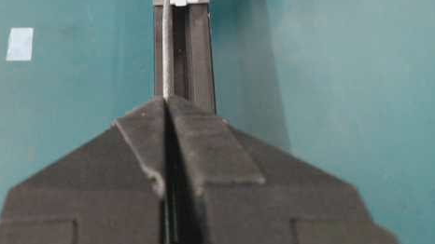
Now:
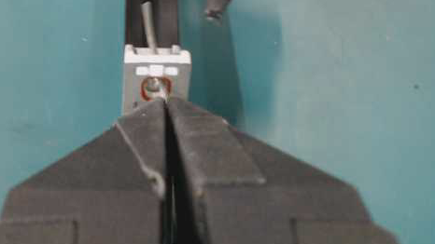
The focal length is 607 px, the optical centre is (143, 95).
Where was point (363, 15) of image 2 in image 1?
out of view
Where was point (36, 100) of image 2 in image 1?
[78, 4]
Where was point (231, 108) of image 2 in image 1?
[255, 0]
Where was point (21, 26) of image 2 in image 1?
out of view
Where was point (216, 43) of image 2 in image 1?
out of view
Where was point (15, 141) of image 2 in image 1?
[62, 40]
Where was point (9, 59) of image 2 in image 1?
out of view
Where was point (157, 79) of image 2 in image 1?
out of view
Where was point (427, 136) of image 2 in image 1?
out of view
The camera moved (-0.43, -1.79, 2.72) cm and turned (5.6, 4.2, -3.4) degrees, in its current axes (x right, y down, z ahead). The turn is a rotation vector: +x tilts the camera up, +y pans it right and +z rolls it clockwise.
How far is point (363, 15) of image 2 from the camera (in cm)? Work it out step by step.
Same point in image 1: out of view, so can't triangulate
Depth ≈ 27.6 cm
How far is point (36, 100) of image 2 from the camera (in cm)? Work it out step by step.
Same point in image 1: (78, 4)
Lens distortion: small
Corrected for the turn = (78, 4) rotated by (-5.6, -4.2, 3.4) degrees = (37, 58)
Disparity in y = 58 - 100 = -42 px
Pixels from centre = 58 - 95 = -37 px
Depth = (focal length * move down - pixels from centre * move ahead) / disparity = (607 * (-1.79) - (-37) * 2.72) / (-42) = (-1086.53 - (-100.64)) / (-42) = -985.89 / (-42) = 23.5 cm
